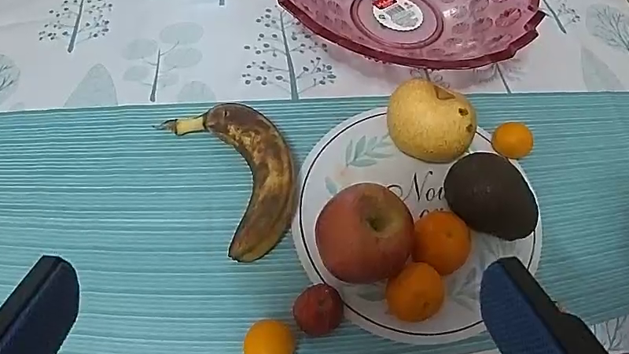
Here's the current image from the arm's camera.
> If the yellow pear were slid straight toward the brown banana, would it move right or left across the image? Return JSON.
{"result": "left"}
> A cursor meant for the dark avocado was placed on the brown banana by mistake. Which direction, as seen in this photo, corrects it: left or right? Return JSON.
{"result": "right"}
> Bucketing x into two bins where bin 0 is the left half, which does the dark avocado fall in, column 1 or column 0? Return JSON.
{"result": "column 1"}
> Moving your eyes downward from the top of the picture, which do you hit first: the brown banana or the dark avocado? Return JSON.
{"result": "the brown banana"}
